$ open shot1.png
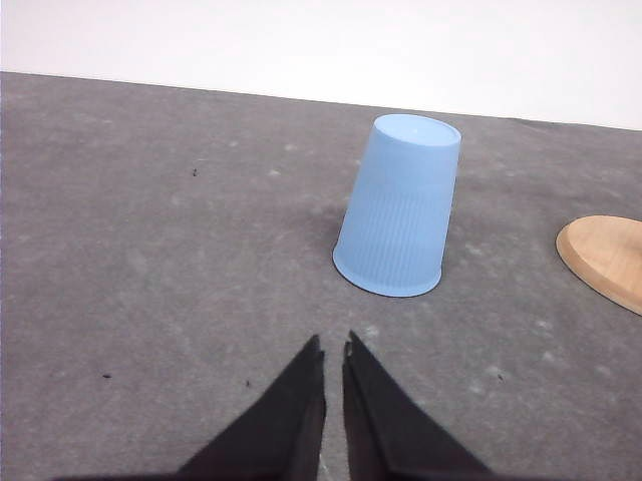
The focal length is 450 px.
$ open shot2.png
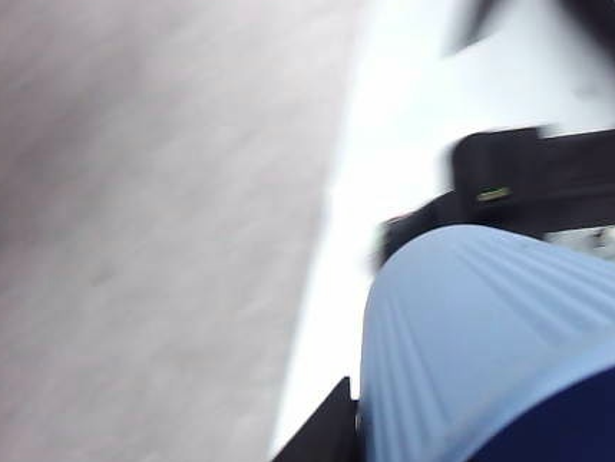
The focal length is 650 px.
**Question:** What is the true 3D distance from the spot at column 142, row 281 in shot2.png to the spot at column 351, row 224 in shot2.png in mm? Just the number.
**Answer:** 190

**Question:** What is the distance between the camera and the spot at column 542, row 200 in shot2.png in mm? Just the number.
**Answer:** 401

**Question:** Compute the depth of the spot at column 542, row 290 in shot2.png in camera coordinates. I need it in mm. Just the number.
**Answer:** 95

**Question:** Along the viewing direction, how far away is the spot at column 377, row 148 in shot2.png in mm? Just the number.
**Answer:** 583

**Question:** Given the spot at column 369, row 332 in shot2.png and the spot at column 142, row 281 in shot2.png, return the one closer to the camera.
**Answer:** spot at column 369, row 332 in shot2.png

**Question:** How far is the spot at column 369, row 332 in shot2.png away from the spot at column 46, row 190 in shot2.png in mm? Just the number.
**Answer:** 274

